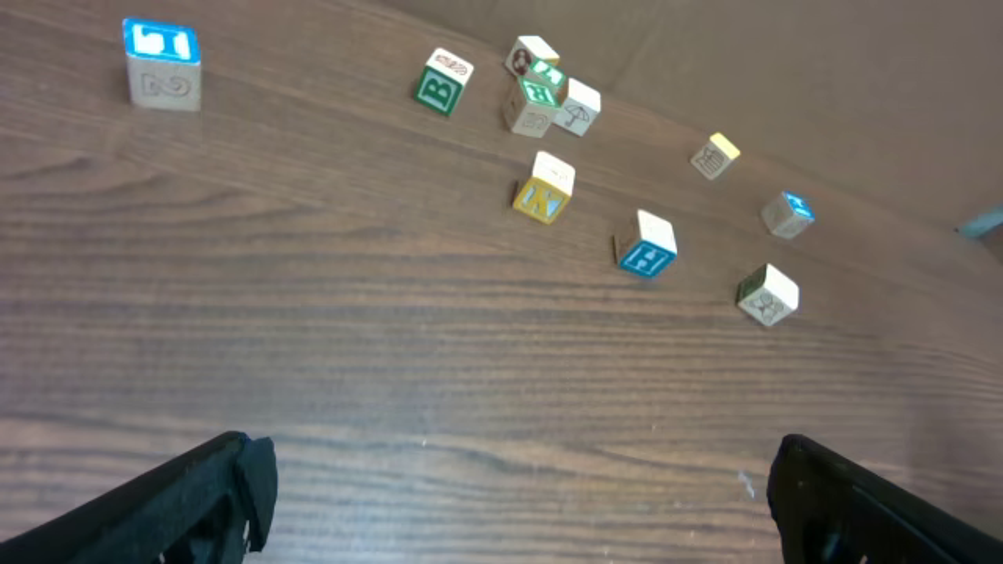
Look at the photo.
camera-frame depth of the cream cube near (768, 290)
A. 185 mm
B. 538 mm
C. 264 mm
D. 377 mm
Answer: D
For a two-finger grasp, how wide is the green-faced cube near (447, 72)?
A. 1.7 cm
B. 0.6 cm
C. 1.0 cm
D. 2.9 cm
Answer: D
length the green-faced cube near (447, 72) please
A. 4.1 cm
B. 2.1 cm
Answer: A
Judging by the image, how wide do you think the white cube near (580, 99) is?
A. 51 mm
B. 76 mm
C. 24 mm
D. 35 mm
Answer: D
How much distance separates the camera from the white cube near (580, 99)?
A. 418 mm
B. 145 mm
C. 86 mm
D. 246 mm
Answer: A
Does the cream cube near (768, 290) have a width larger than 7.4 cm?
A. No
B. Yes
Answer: A
